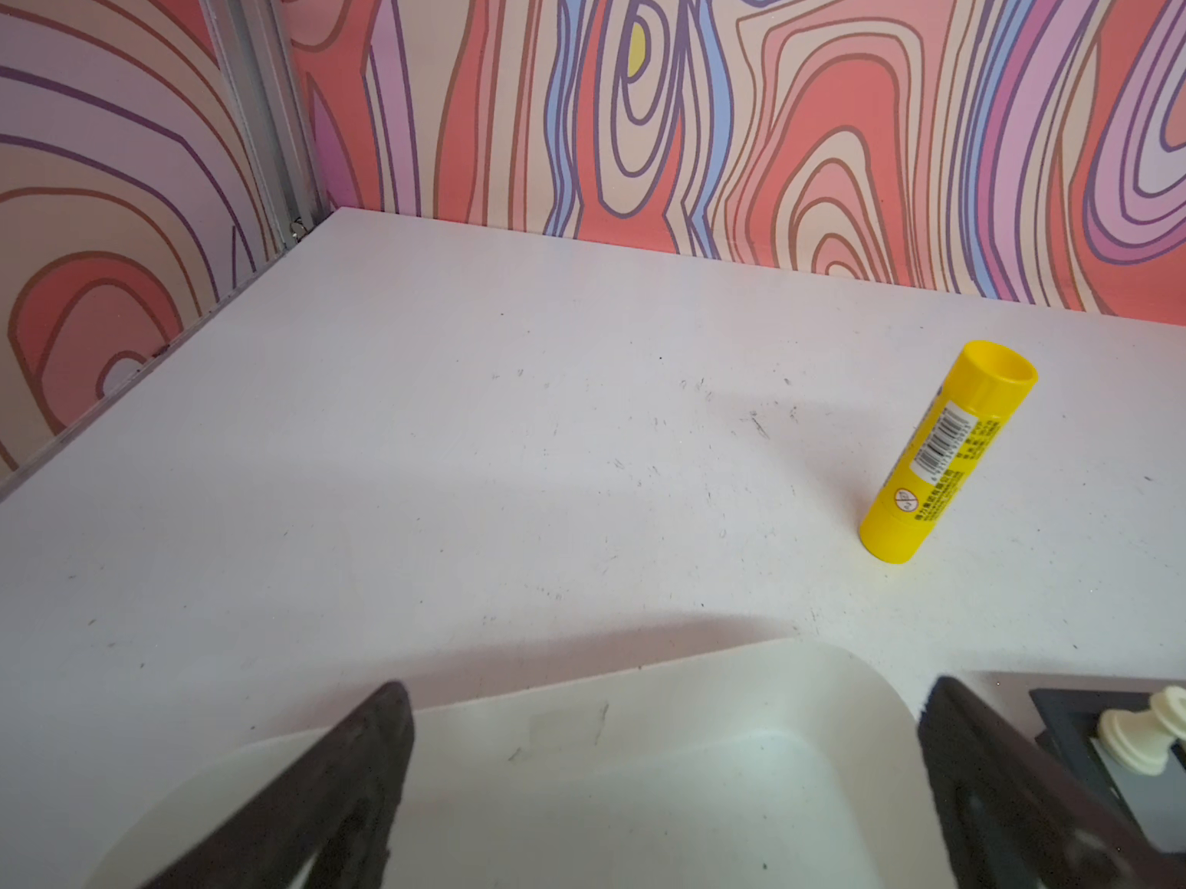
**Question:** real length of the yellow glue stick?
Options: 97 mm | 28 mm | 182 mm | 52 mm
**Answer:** 97 mm

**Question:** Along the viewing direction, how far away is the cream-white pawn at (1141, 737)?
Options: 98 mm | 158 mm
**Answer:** 158 mm

